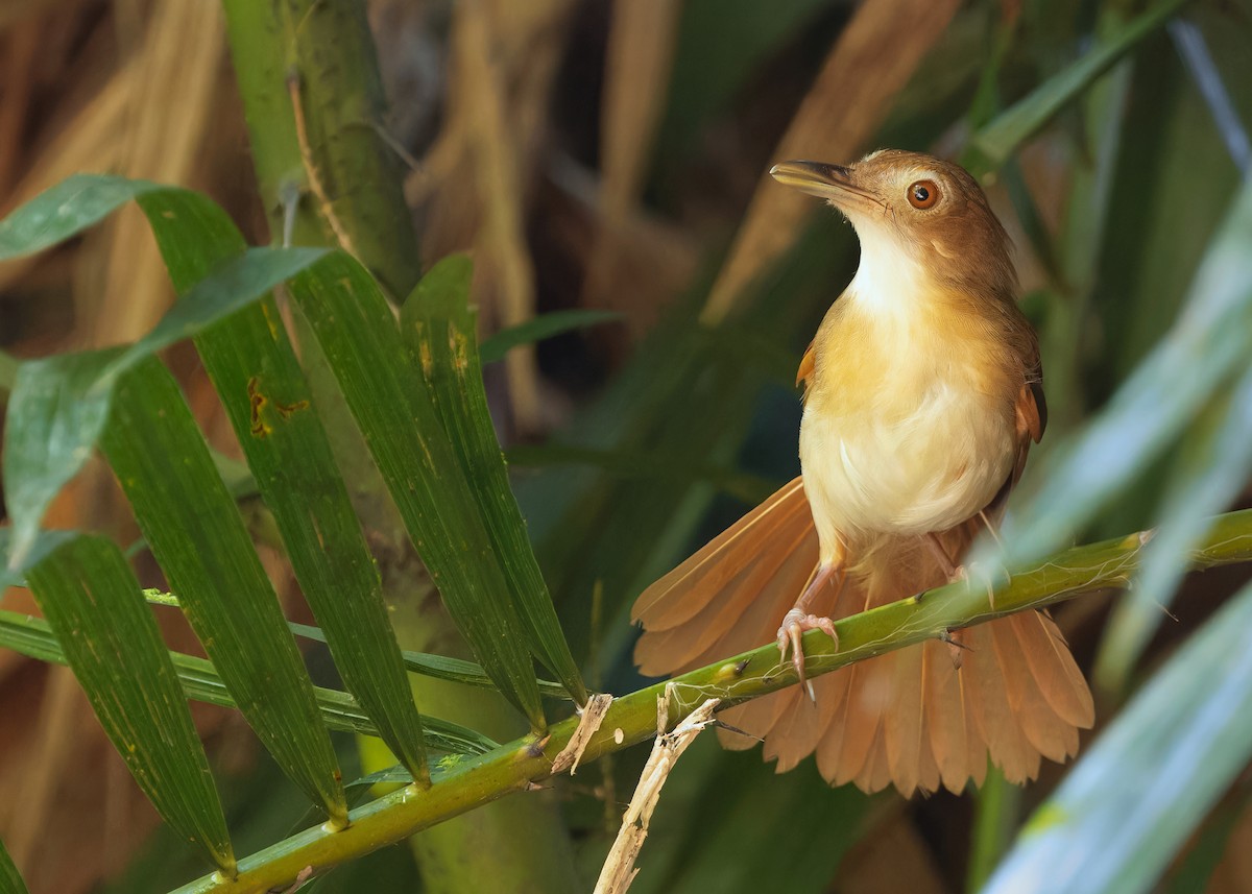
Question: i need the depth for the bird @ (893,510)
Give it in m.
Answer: It's roughly 0.535 m from the lens.

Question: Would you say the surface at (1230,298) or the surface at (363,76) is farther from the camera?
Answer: The surface at (363,76) is more distant.

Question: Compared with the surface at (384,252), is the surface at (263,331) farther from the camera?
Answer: No

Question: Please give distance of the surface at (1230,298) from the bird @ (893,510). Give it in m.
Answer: I get 0.253 m.

